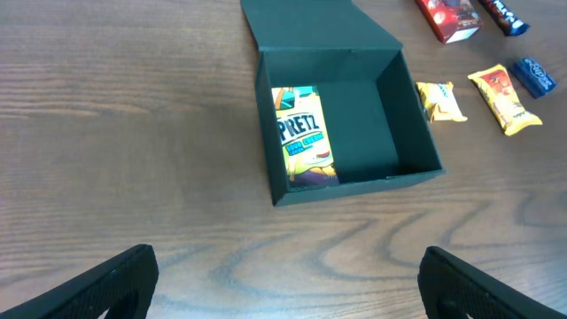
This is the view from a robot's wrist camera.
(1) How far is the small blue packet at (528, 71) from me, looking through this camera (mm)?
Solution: ~514 mm
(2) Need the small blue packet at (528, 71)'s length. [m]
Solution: ~0.075 m
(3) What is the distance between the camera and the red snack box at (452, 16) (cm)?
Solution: ~49.6 cm
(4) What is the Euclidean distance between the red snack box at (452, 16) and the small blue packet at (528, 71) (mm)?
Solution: ~174 mm
